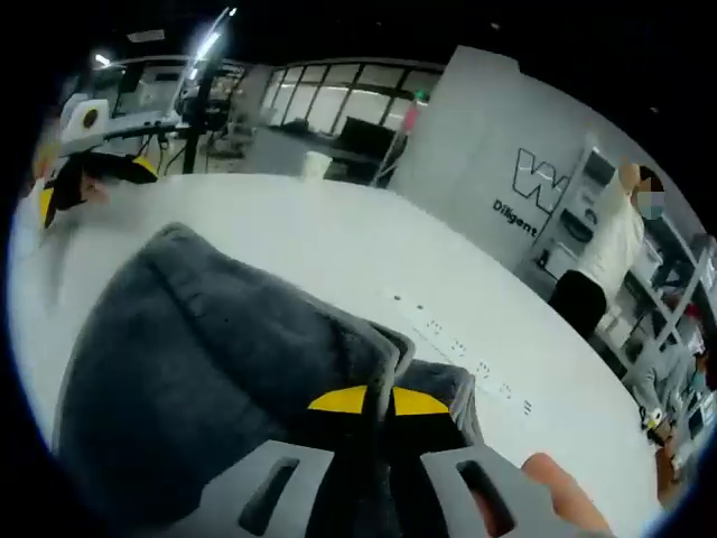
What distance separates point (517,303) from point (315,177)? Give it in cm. 60.1
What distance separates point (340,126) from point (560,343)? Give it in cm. 450.5
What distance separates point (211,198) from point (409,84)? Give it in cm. 384.0
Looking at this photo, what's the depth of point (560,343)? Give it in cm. 43.5
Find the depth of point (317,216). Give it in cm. 42.5
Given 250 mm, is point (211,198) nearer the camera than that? nope
